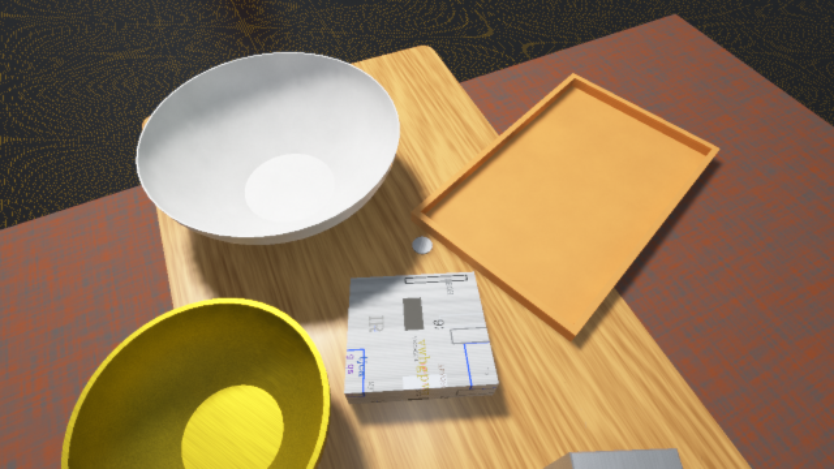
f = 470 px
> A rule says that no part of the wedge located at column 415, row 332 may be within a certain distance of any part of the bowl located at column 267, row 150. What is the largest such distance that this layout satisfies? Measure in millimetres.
56
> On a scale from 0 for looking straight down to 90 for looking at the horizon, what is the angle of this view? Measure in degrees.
34
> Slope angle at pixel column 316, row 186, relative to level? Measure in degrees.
0
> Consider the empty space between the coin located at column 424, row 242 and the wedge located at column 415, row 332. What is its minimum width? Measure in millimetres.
23
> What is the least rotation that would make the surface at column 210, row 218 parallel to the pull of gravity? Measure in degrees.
47
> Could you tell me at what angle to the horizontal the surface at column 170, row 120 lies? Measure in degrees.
67
